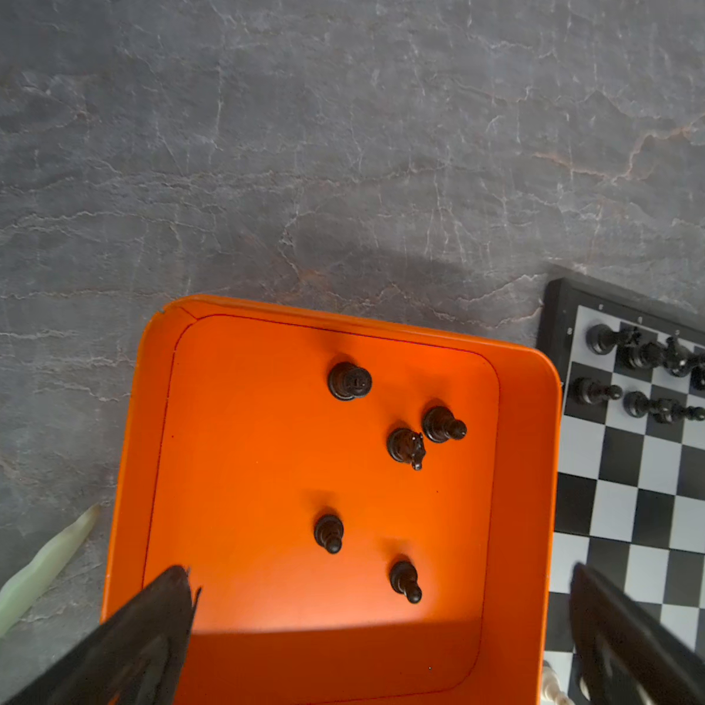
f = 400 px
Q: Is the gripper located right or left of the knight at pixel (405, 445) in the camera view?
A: left
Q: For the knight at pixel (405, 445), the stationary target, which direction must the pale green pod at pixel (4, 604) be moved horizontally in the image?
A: right
